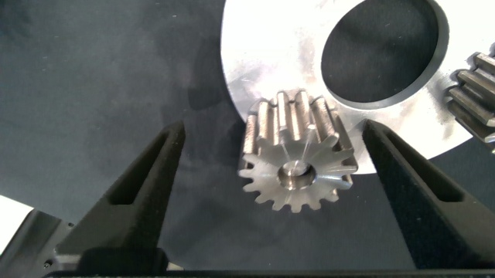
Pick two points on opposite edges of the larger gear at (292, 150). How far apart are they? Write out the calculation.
Physical size ≈ 4.6 cm
Edge pixels: (244, 143), (355, 160)
Size in pixels = sqrt((355 - 244)^2 + (160 - 143)^2) = 112 px
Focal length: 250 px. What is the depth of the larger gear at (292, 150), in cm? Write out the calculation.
Distance from the camera = focal length * physical size / size in pixels = 250 * 4.6 / 112 = 10.3 cm
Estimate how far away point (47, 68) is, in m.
0.130
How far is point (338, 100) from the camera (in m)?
0.121
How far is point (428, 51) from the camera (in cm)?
10.9
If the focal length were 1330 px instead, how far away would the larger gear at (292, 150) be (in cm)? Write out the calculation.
Distance from the camera = focal length * physical size / size in pixels = 1330 * 4.6 / 112 = 54.6 cm
